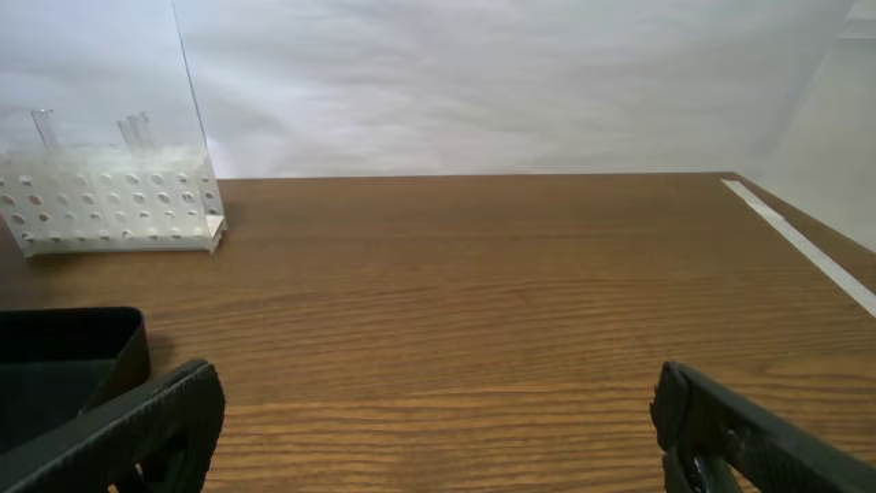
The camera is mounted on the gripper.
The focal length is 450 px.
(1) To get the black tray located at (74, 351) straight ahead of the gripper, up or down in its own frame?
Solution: Down
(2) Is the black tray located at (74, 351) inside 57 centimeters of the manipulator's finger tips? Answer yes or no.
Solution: Yes
